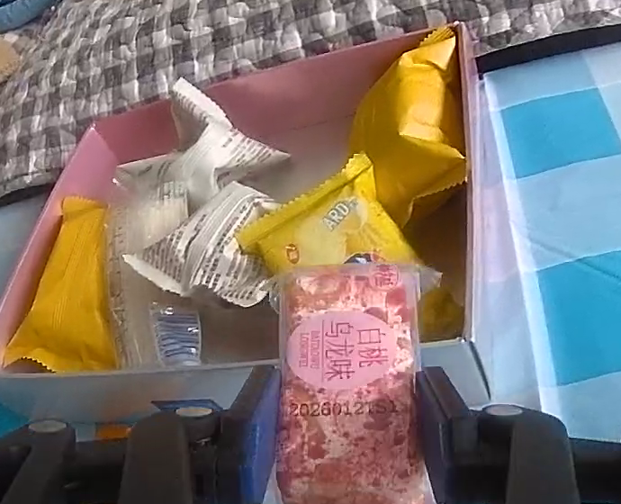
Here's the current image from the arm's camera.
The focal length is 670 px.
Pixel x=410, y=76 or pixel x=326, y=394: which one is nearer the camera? pixel x=326, y=394
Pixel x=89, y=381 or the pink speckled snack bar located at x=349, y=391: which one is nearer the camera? the pink speckled snack bar located at x=349, y=391
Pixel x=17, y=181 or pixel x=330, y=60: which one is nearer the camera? pixel x=330, y=60
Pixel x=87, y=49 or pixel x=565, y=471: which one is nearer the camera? pixel x=565, y=471
